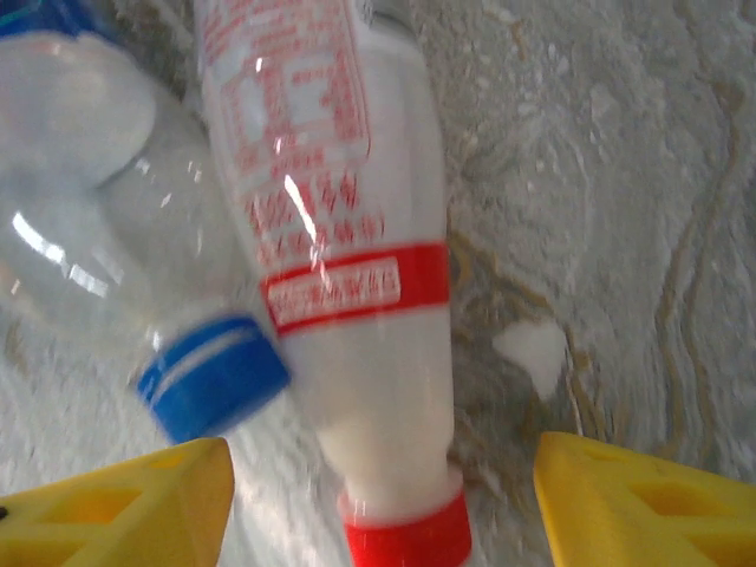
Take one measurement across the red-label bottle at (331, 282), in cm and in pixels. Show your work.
Actual span: about 4.2 cm
Edge pixels: (262, 294), (448, 263)
Span in the image = sqrt((448 - 262)^2 + (294 - 263)^2) = 189 px
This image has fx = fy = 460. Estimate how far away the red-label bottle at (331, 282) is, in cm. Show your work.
Distance = focal length * actual span / span in the image = 460 * 4.2 / 189 = 10.2 cm
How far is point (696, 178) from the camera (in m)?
0.128
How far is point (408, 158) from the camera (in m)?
0.093
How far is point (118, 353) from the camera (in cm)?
14.7
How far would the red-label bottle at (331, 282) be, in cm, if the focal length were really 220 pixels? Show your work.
Distance = focal length * actual span / span in the image = 220 * 4.2 / 189 = 4.9 cm
